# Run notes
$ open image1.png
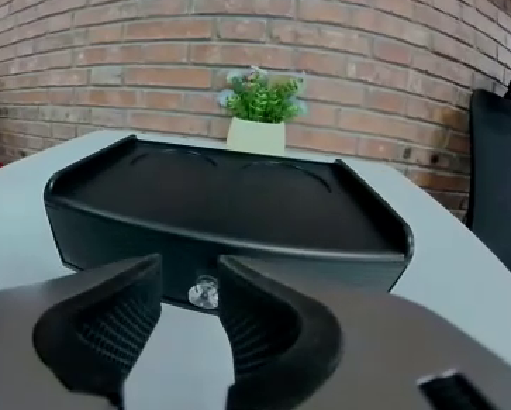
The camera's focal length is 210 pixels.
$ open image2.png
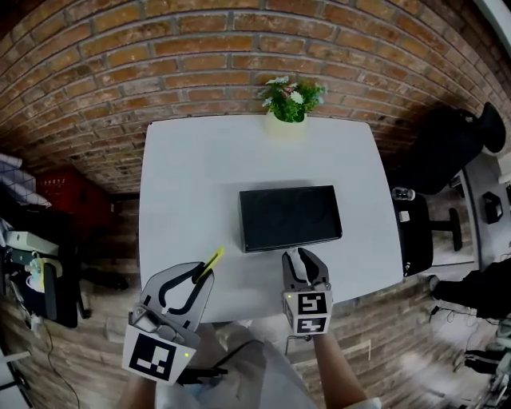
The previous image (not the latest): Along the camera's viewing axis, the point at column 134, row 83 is 43.0 cm out.
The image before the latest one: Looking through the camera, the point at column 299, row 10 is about 37.2 cm away.
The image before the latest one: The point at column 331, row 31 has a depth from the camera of 40.1 cm.
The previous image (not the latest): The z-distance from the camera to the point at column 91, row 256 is 12.9 cm.
